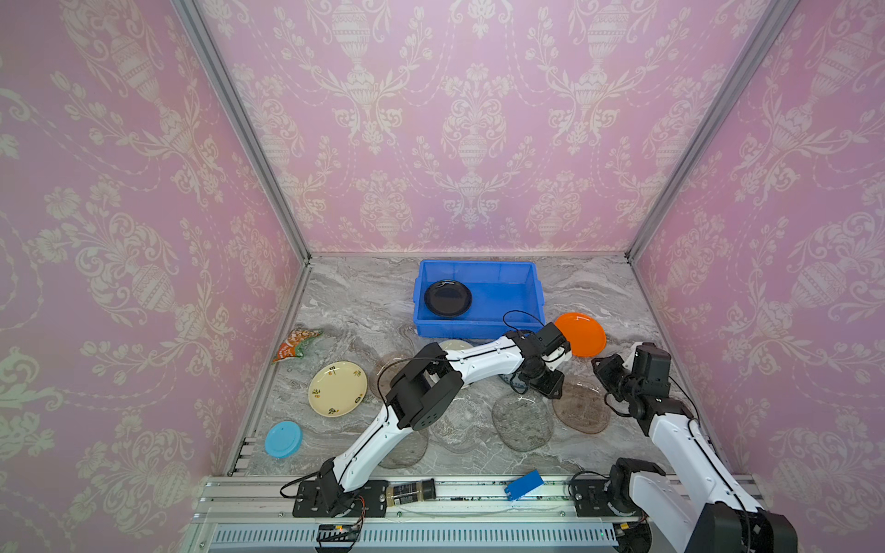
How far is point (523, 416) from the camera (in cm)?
87.4
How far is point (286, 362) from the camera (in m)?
0.97
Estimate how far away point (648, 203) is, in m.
1.10
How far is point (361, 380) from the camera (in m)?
0.92
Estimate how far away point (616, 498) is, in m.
0.68
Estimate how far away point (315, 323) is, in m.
1.06
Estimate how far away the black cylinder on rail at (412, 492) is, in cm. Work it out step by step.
True size: about 10.7 cm
Endpoints: (387, 496), (436, 488)
Size in pixels = sqrt((436 - 387)^2 + (496 - 488)^2) = 50 px
Focal length: about 340 px
Distance = focal length * true size / size in pixels = 340 * 10.7 / 50 = 72.8 cm
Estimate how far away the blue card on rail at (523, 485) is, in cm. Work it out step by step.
True size: about 8.9 cm
Endpoints: (505, 494), (541, 476)
Size in pixels = sqrt((541 - 505)^2 + (494 - 476)^2) = 40 px
Distance = focal length * true size / size in pixels = 340 * 8.9 / 40 = 75.7 cm
